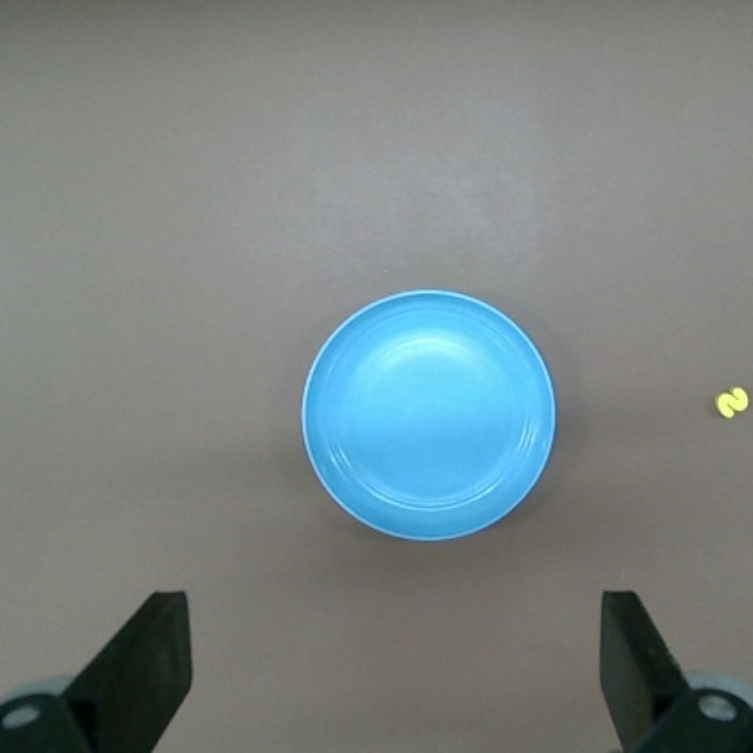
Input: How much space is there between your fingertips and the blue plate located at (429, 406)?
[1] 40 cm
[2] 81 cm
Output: 1
